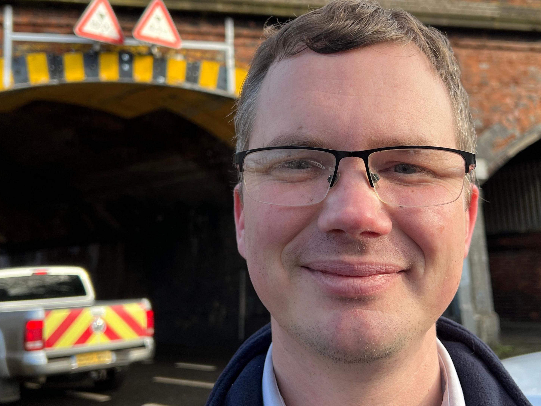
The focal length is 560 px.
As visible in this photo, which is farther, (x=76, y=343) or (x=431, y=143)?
(x=76, y=343)

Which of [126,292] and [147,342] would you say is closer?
[147,342]

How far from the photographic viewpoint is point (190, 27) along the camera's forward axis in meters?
8.76

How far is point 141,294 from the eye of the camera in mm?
16975

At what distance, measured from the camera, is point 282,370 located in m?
1.31

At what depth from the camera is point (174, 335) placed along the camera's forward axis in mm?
15506

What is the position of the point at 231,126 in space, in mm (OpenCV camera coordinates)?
(-706, -1361, 10015)

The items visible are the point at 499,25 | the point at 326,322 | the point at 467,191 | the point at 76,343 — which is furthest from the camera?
the point at 499,25

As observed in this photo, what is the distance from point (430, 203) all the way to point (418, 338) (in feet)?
0.90

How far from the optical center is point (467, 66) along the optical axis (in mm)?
10088

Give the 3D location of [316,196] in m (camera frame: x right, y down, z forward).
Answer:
(0.09, -0.01, 1.16)

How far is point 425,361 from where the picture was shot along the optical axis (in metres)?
1.26

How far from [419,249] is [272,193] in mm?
322

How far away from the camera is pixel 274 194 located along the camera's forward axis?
1.20m

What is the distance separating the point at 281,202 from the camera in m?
1.17

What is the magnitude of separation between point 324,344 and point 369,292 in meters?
0.13

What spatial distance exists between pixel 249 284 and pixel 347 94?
12462 mm

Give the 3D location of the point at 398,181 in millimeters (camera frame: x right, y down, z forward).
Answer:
(266, -46, 1183)

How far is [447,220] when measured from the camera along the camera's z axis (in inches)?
46.2

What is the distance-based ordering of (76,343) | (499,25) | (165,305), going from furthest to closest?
(165,305) > (499,25) > (76,343)

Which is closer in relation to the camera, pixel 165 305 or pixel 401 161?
pixel 401 161

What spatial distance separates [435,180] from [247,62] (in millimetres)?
7980

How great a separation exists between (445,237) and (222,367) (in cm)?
969
